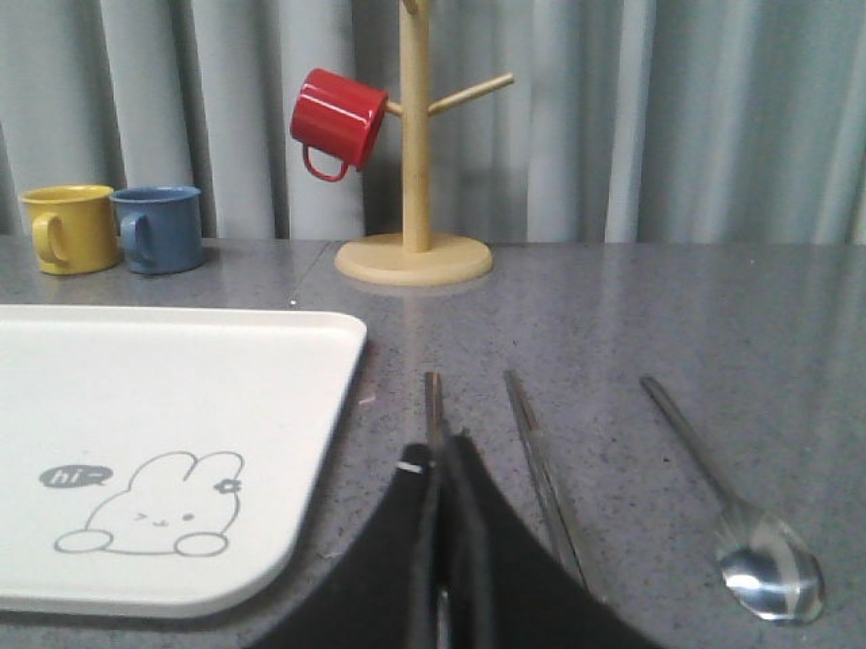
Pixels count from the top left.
side shift to align with the tray located at column 167, row 431	Left 138 millimetres
forward end effector travel left to the tray located at column 167, row 431	199 millimetres
left or right from the fingertips to the spoon located at column 767, row 567	Right
required vertical gripper shift to the spoon located at column 767, row 567, wrist frame	Down 108 millimetres
